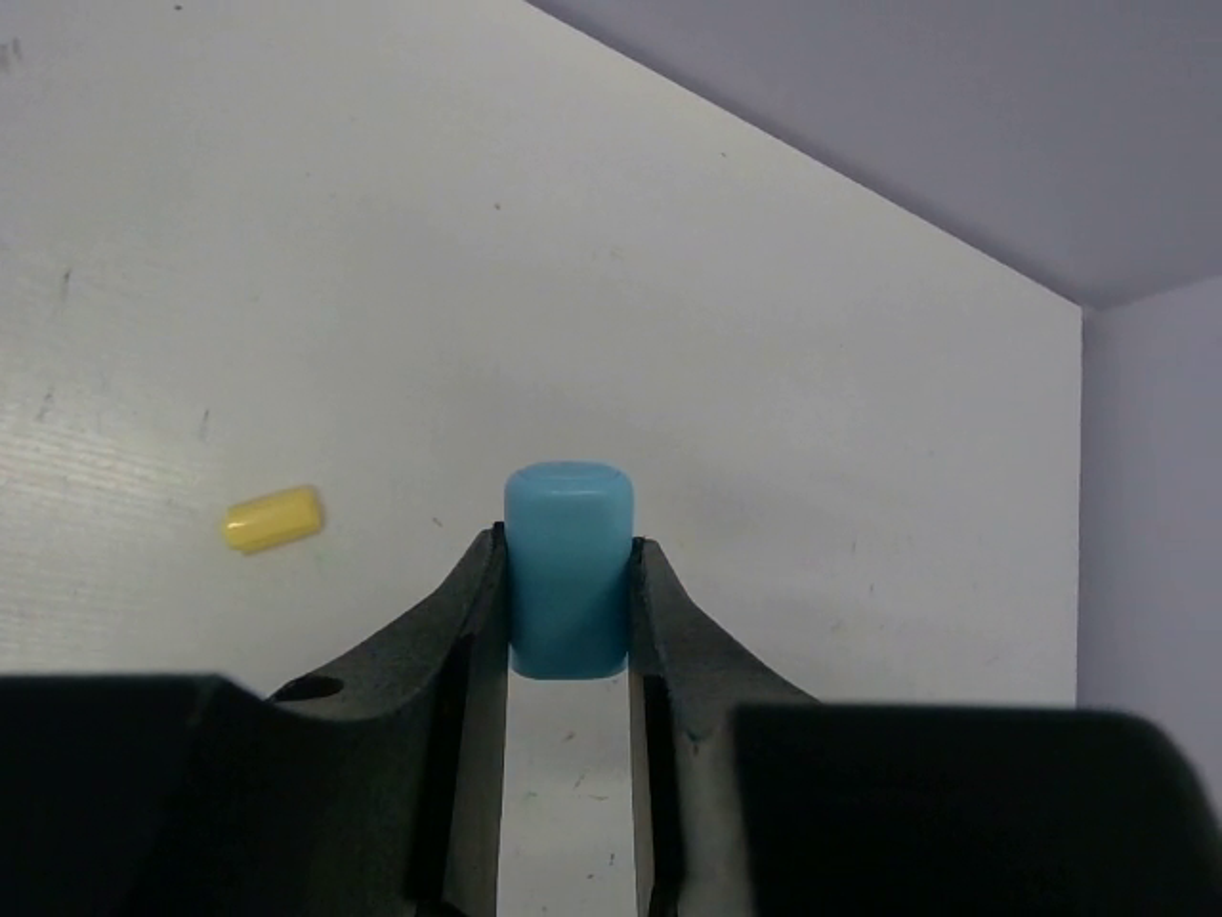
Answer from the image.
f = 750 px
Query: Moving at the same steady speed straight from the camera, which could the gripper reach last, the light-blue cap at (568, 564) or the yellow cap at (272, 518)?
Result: The yellow cap
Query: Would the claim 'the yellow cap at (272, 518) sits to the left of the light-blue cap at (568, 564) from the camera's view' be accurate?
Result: Yes
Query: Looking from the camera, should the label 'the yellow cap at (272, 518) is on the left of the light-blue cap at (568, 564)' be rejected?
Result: No
